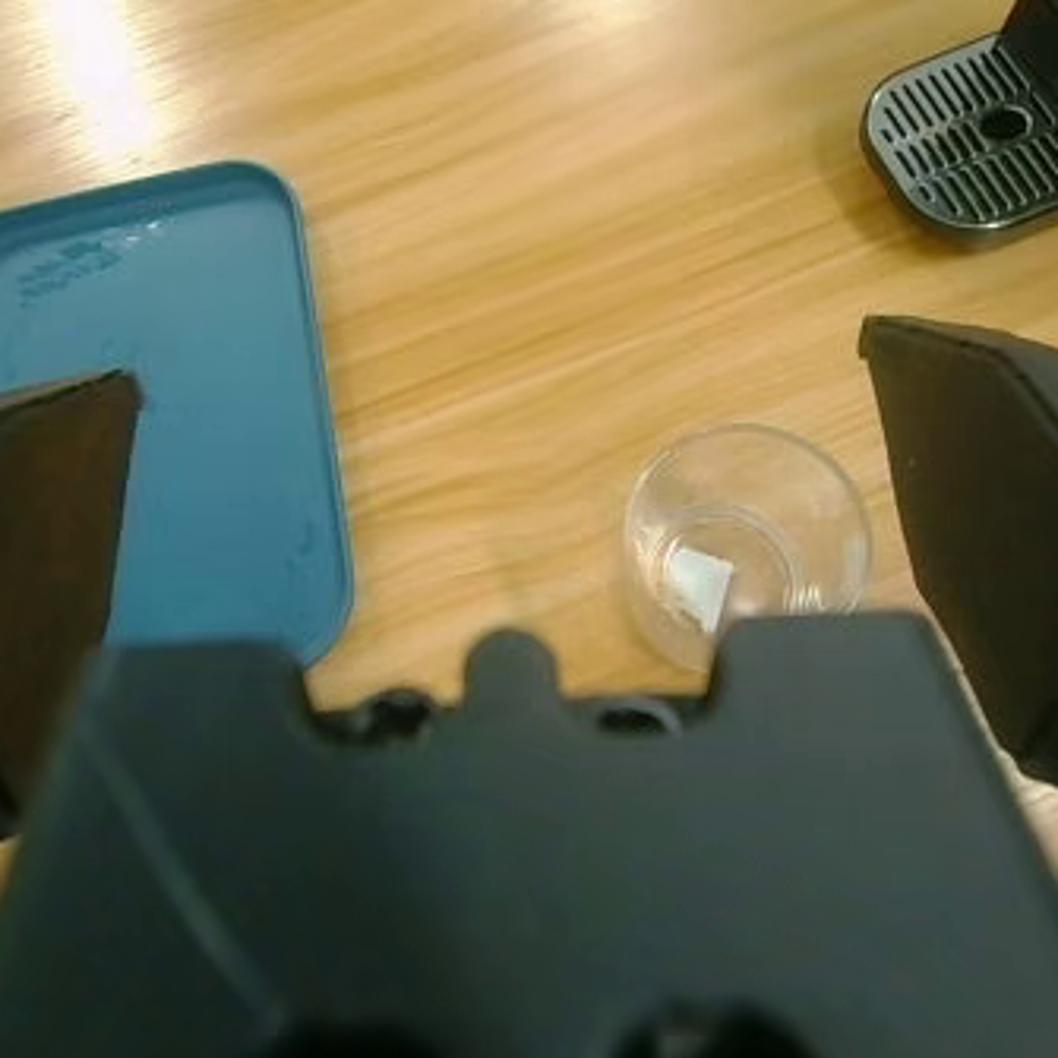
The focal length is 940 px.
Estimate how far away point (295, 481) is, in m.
0.384
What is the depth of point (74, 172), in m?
0.452
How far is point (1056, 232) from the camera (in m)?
0.390
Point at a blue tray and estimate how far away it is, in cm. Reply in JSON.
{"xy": [175, 282], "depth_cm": 42.2}
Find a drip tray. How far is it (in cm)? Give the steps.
Location: (967, 140)
Opposite edges: (913, 67), (1028, 222)
Apparent span = √((1028 − 913)² + (222 − 67)²) = 193 px
Actual span ≈ 8.2 cm
Distance from the camera = focal length × actual span ÷ apparent span = 940 × 8.2 ÷ 193 = 39.9 cm
